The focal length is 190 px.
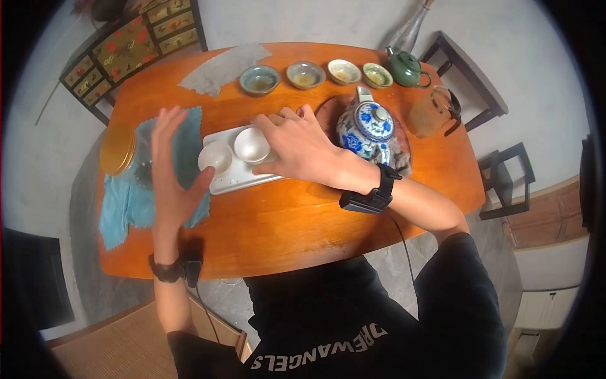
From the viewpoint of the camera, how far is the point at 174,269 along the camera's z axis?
0.814ft

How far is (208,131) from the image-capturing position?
37.4 cm

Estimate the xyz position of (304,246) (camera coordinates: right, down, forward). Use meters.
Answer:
(0.012, 0.116, 0.347)

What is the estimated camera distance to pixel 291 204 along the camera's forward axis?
363 millimetres

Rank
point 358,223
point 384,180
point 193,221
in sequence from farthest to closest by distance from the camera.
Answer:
1. point 358,223
2. point 193,221
3. point 384,180

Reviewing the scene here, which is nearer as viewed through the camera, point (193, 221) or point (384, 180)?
point (384, 180)

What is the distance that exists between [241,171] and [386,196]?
25.8 centimetres

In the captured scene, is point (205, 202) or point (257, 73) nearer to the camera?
point (205, 202)

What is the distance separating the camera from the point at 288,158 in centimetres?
26.1

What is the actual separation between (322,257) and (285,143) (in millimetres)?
222

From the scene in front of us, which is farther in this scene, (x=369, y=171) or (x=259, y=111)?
(x=259, y=111)

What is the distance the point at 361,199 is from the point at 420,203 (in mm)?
94

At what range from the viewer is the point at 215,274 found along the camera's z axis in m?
0.31

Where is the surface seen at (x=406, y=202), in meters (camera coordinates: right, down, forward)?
(0.158, 0.027, 0.251)

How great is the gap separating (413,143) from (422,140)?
39 millimetres

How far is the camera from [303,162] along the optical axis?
25.2 cm

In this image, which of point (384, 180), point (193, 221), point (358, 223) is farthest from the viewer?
point (358, 223)

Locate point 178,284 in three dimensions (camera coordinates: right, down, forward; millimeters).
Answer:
(-207, 175, 255)

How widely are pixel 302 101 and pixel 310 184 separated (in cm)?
20.0

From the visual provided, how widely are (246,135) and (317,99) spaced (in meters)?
0.21

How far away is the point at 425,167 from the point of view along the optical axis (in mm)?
447

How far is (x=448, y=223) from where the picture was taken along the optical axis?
232mm

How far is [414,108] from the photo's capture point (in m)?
0.40
